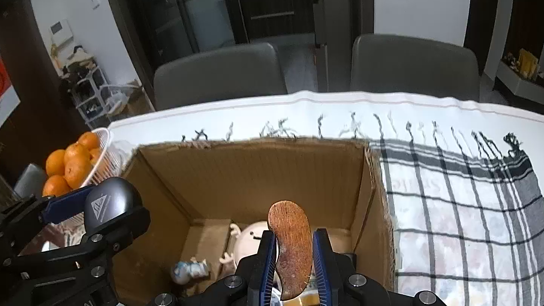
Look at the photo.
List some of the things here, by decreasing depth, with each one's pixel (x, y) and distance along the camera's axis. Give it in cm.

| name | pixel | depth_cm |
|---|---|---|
| gray chair | [241, 70] | 48.9 |
| gray chair | [381, 63] | 46.6 |
| white plastic basket | [108, 165] | 37.1 |
| beige plush toy | [246, 243] | 24.1 |
| small blue white figurine | [182, 272] | 22.9 |

